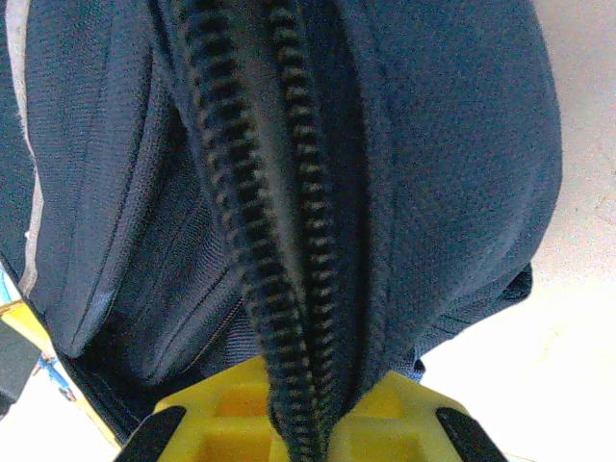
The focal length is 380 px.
Work out whether the spot at [591, 248] or the spot at [539, 340] is the more distant one. Answer: The spot at [539, 340] is further.
Is the spot at [578, 241] or is the spot at [503, 138] the farther one from the camera? Answer: The spot at [578, 241] is the farther one.
Distance, the spot at [40, 79] to the spot at [503, 138]? Answer: Approximately 4.7 inches.
If you measured straight from the spot at [141, 77] to the spot at [539, 340] with a ruler, what would you get? Answer: 5.7 inches or so.
What's the depth to the spot at [40, 79]? Answer: Estimated at 4.1 inches.
